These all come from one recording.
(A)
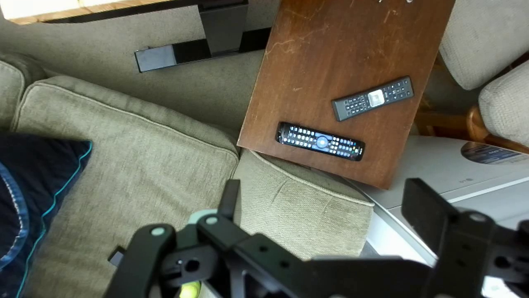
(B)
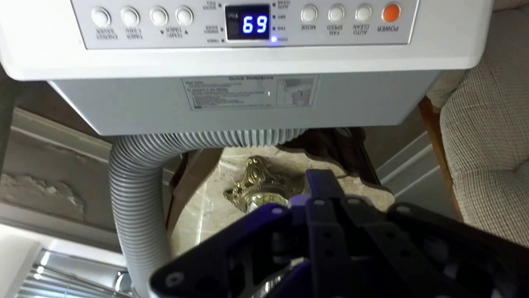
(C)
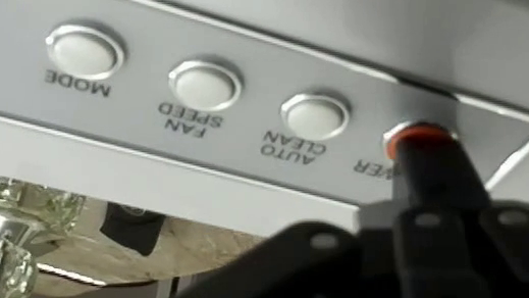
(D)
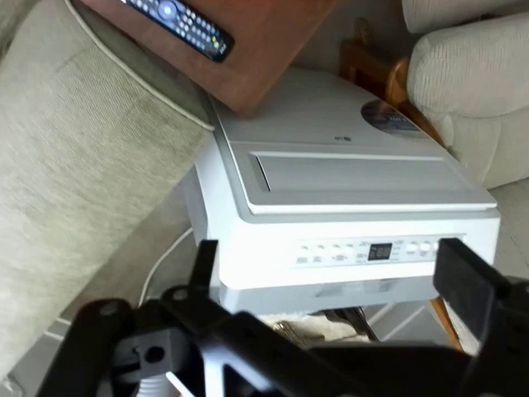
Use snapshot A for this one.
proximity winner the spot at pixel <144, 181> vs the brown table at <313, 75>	The brown table at <313, 75>.
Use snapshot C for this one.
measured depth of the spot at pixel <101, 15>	0.145 m.
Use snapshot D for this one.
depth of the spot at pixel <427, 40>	0.982 m.
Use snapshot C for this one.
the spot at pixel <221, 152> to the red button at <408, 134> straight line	0.044 m.
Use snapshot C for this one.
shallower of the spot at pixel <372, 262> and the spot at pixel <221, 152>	The spot at pixel <372, 262>.
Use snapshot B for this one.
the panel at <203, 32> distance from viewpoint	0.282 m.
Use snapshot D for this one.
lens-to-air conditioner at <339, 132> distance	0.832 m.
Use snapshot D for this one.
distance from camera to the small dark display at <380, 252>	0.618 m.
